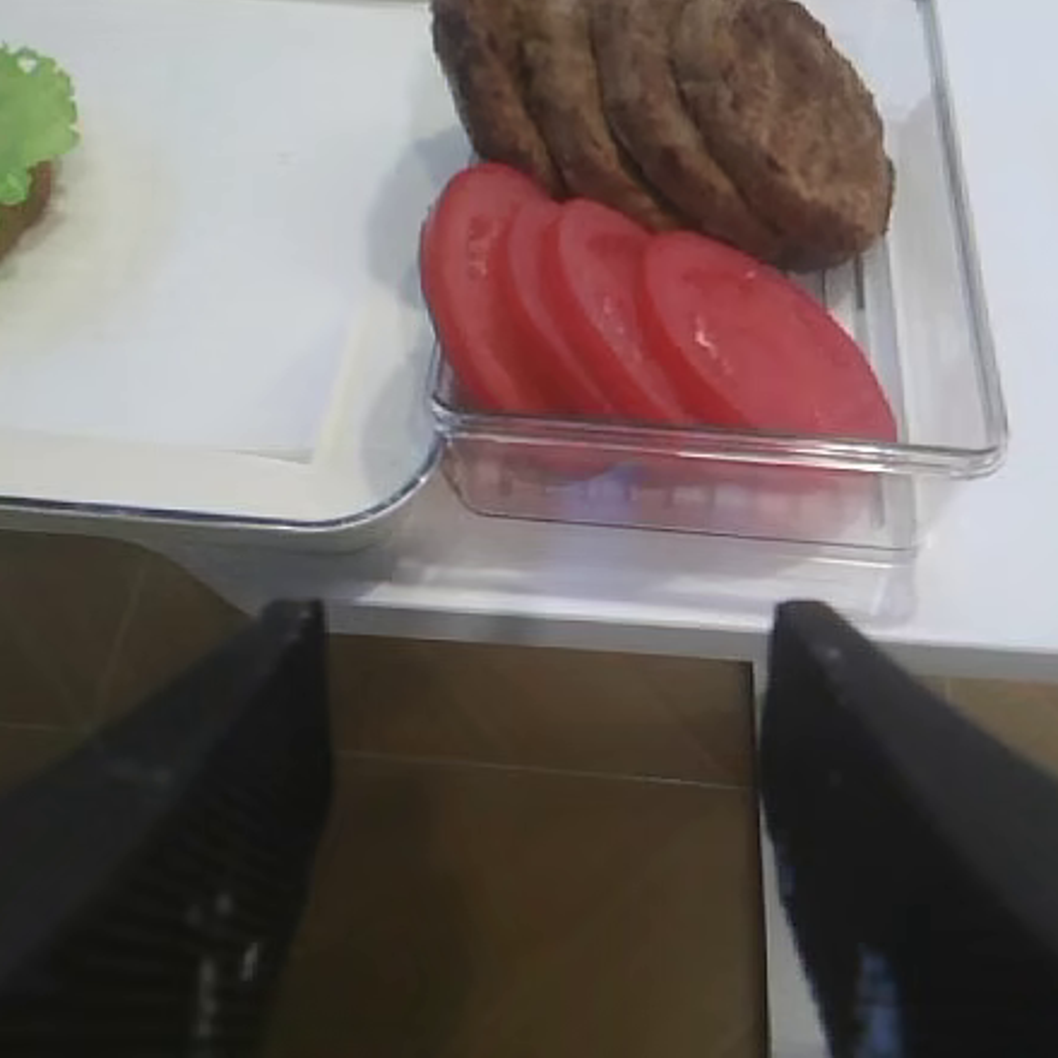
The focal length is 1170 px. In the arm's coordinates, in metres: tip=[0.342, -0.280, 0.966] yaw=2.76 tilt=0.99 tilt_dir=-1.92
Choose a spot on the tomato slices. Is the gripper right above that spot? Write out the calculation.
Tomato slices: at (655, 325)
Where the gripper would land: (572, 980)
Gap right in the image: about 0.021 m
Gap up in the image: about 0.135 m
Image right, in the arm's axes = (cos(yaw), sin(yaw)) = (cos(2.76), sin(2.76)) = (-0.928, 0.372)
Image up, in the arm's axes = (-sin(yaw), cos(yaw)) = (-0.372, -0.928)
Move = gap right * image right + gap up * image up = 0.021 * (-0.928, 0.372) + 0.135 * (-0.372, -0.928) = (-0.070, -0.117) m
Goal = tip + move = (0.342, -0.280) + (-0.070, -0.117) = (0.272, -0.397) m
Distance to move = sqrt((-0.070)^2 + (-0.117)^2) = 0.136 m
Lined up (within 0.02 m)? 0.136 >= 0.02, so no
